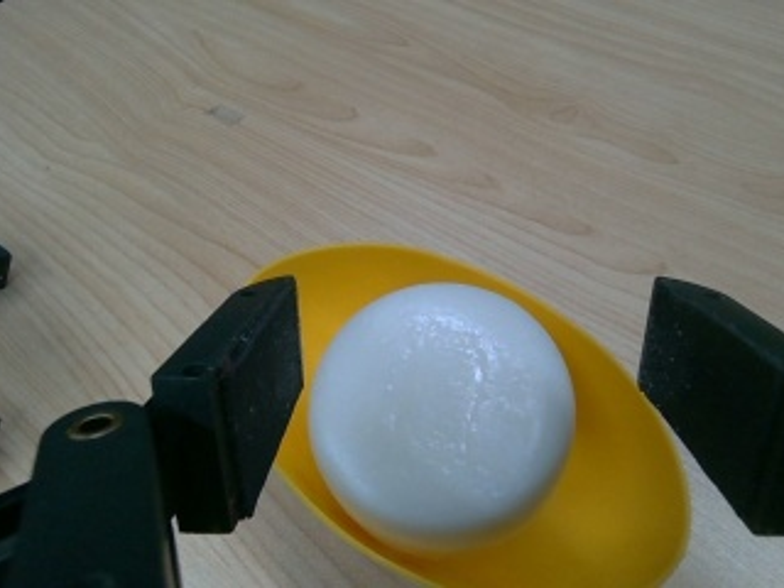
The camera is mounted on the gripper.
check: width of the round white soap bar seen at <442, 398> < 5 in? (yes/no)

yes

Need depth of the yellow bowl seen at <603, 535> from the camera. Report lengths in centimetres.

12.4 cm

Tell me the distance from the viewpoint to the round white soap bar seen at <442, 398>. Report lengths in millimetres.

123 mm

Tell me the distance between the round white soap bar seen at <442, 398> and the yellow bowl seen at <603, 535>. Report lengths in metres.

0.050 m

